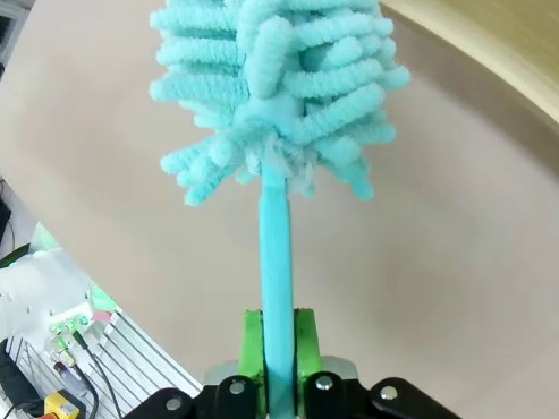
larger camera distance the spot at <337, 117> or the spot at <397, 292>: spot at <397, 292>
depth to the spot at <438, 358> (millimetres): 340
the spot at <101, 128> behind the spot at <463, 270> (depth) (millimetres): 120
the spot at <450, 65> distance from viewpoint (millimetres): 317
